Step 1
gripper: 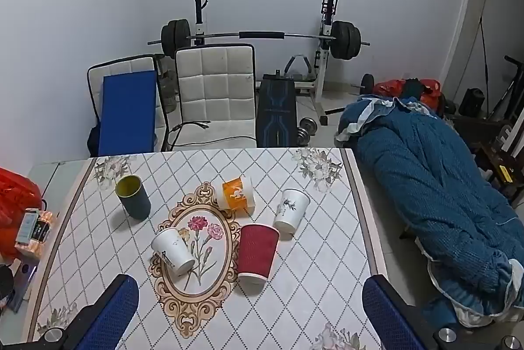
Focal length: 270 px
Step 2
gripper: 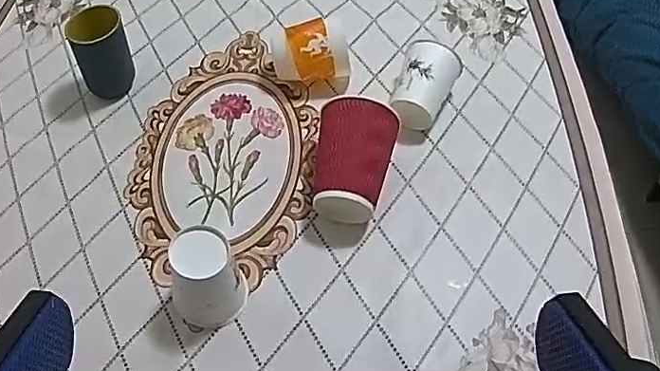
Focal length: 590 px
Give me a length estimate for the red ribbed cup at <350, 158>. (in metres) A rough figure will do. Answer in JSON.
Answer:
{"result_m": 0.13}
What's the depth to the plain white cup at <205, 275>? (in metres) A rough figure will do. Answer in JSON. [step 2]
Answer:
{"result_m": 0.48}
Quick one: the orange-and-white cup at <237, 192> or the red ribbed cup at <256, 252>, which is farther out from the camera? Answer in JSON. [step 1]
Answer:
{"result": "orange-and-white cup"}
